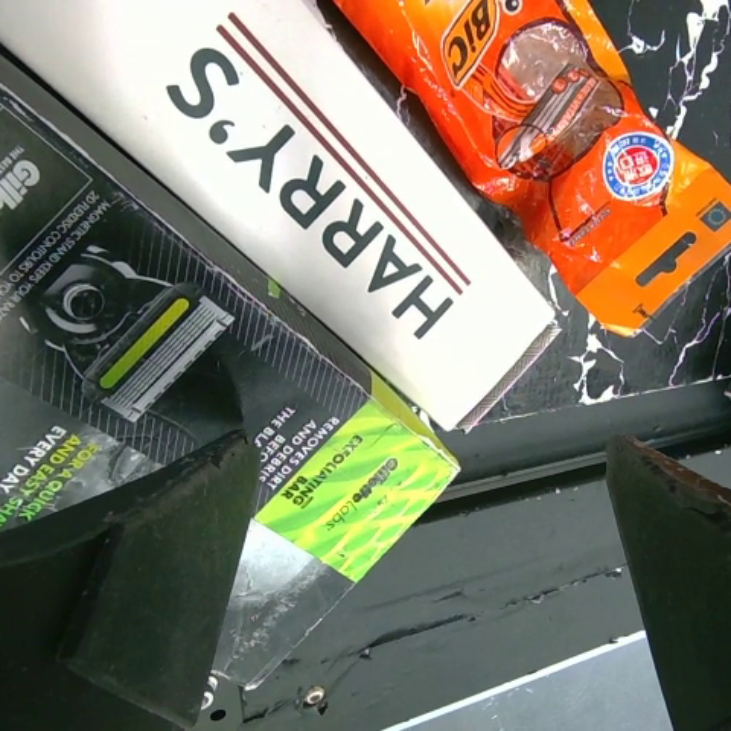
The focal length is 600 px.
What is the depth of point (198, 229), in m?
0.142
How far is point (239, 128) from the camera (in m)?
0.144
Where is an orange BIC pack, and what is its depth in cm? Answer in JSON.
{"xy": [521, 82], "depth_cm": 19.0}
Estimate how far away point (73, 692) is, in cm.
7.4
